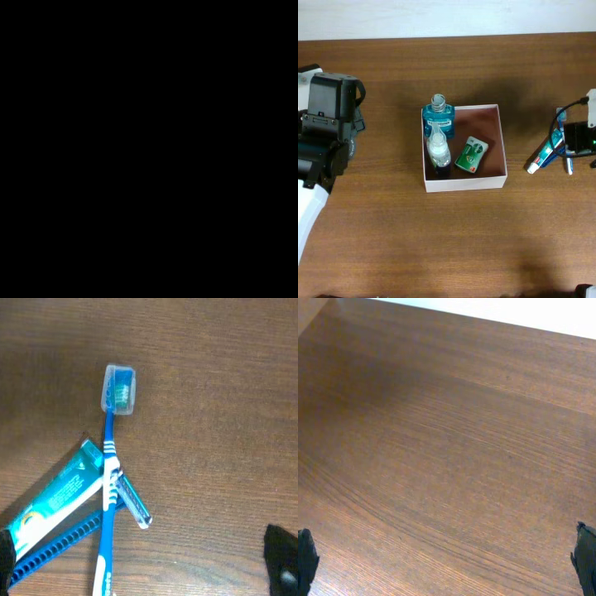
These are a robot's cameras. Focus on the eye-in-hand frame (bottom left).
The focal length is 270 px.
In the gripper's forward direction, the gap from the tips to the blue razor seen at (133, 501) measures 0.087 m.
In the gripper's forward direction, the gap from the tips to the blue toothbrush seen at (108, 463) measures 0.101 m.
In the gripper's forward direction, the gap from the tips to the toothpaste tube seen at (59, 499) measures 0.085 m.
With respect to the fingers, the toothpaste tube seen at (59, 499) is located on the left.
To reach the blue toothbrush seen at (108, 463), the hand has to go left.
